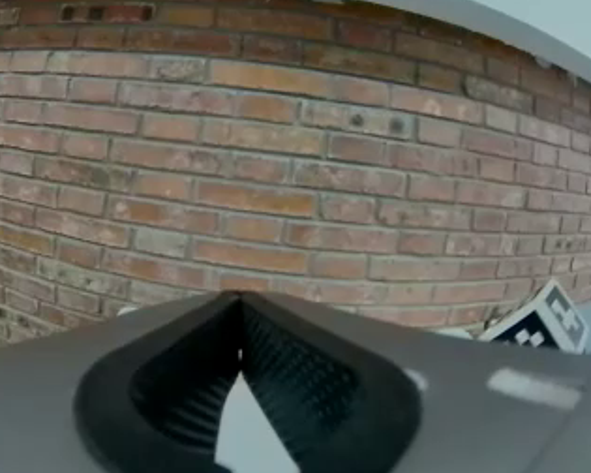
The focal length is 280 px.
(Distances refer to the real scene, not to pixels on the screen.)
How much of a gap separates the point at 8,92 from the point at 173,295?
0.591 metres

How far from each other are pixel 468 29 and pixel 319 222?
54.4 cm

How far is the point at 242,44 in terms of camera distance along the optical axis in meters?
0.434

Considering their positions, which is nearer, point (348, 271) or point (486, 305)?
point (348, 271)

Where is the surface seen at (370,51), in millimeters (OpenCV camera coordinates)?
(161, -348, 475)

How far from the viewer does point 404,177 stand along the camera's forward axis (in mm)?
560

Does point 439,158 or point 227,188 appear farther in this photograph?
point 439,158

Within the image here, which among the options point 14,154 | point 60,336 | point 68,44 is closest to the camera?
point 60,336

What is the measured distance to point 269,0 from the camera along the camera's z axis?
414 mm

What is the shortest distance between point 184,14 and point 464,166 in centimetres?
66.1

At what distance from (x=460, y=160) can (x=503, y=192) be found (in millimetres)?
156

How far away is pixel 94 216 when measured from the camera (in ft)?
1.602

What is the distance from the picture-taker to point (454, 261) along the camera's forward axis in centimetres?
63.9

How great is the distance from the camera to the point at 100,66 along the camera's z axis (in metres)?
0.399

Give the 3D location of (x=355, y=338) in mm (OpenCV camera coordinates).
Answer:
(16, 27, 78)

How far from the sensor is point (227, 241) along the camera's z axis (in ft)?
1.778

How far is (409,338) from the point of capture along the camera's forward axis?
0.077 m

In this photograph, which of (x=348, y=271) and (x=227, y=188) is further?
(x=348, y=271)

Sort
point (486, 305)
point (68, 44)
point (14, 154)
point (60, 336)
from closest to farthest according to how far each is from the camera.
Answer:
point (60, 336), point (68, 44), point (14, 154), point (486, 305)

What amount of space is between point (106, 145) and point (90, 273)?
0.278 metres

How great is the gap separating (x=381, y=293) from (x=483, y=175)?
342 mm

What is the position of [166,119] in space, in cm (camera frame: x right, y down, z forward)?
(-23.8, -21.1, 45.5)

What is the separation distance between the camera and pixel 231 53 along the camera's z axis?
0.437 m
